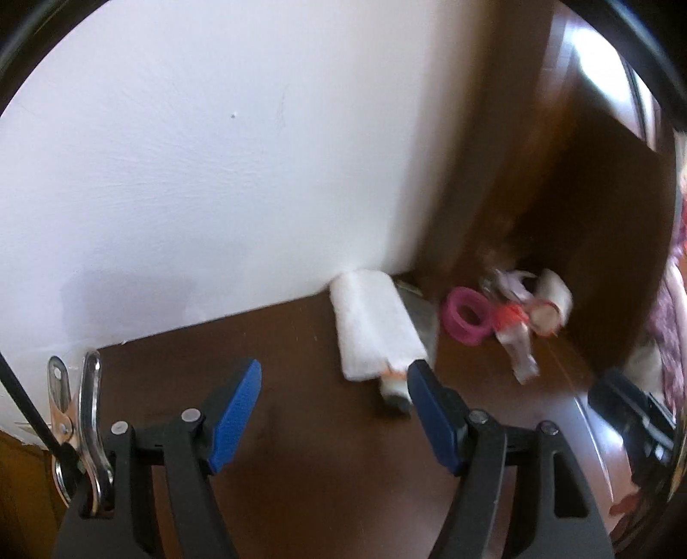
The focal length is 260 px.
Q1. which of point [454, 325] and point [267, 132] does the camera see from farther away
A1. point [454, 325]

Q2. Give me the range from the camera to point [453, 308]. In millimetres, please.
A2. 195mm

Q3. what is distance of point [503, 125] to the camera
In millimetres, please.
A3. 99mm

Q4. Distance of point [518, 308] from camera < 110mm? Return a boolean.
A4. false

